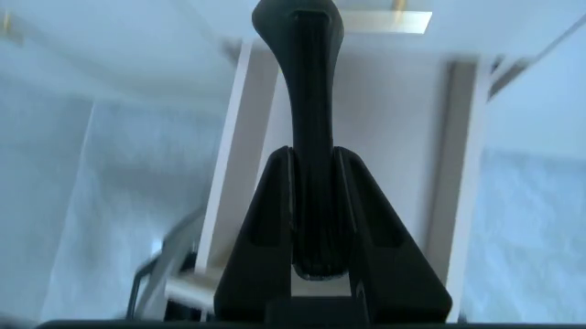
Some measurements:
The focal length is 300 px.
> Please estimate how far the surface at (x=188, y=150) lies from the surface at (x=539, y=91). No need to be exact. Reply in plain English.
The distance is about 97 cm.
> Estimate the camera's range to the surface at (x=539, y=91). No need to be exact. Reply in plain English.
The depth is 37 cm.
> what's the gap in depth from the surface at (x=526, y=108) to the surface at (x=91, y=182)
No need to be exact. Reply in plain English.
The surface at (x=91, y=182) is 74 cm farther back.
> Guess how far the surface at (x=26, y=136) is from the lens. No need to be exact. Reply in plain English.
Looks like 97 cm.
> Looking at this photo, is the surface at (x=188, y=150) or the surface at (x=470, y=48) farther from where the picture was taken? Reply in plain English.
The surface at (x=188, y=150) is deeper.
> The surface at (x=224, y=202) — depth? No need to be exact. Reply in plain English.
47 cm or so.
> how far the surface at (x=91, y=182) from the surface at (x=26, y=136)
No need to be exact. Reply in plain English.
Around 27 cm.
